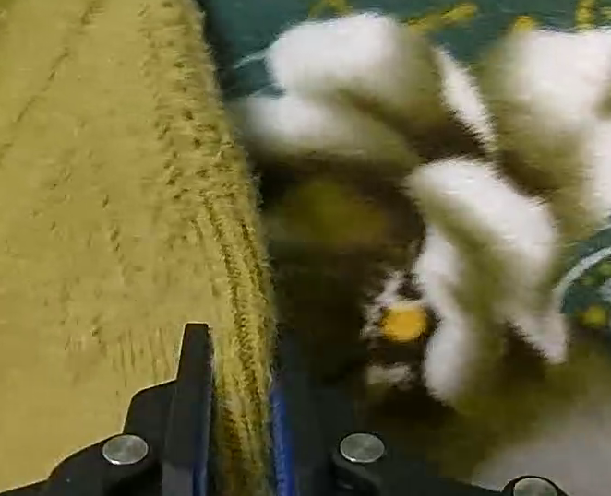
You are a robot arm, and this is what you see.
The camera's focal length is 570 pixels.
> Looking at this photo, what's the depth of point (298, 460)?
Roughly 7.8 cm.
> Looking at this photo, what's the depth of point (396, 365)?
Roughly 14.3 cm.
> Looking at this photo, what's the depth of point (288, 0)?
Roughly 15.7 cm.
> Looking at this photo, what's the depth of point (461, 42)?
Roughly 13.2 cm.
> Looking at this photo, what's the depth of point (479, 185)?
Roughly 13.2 cm.
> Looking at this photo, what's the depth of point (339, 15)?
Roughly 14.9 cm.
